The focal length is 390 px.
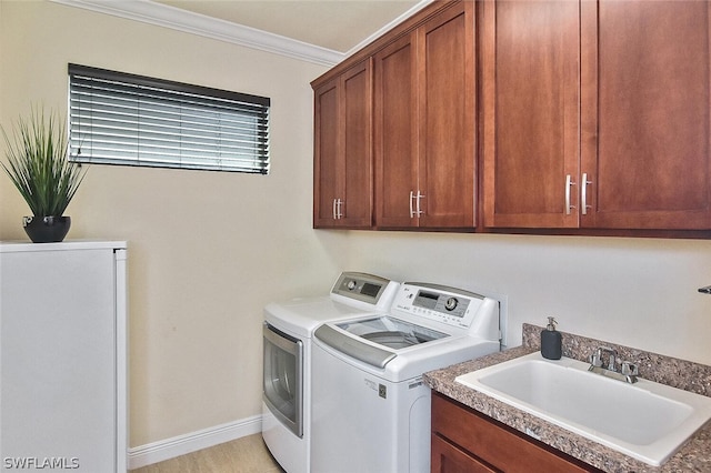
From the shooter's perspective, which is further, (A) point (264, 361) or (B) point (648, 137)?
(A) point (264, 361)

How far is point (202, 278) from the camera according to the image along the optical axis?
7.98ft

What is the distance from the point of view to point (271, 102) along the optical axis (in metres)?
2.64

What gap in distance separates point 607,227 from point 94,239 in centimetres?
232

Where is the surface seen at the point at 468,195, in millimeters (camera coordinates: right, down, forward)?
(459, -165, 1606)

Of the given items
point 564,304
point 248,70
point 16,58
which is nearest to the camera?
point 564,304

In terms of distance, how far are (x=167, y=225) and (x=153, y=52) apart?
100 centimetres

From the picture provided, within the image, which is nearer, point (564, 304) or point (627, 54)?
point (627, 54)

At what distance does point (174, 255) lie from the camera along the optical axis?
2346 mm

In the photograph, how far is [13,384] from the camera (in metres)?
1.51

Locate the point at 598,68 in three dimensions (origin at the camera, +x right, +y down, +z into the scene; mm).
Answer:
(734, -509, 1194)

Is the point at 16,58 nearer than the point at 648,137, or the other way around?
the point at 648,137

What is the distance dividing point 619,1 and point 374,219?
136 centimetres

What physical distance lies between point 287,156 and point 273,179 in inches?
7.6

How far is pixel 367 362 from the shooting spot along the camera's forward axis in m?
1.55

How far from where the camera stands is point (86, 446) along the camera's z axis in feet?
5.35

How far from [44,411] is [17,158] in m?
1.24

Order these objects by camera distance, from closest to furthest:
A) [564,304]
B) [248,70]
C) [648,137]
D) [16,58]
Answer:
[648,137]
[564,304]
[16,58]
[248,70]

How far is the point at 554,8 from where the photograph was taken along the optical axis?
130cm

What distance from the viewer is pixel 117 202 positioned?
2.19m

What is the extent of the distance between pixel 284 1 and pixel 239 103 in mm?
695

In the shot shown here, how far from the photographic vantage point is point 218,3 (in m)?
2.18

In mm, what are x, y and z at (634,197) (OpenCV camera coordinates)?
(791, -112, 1118)
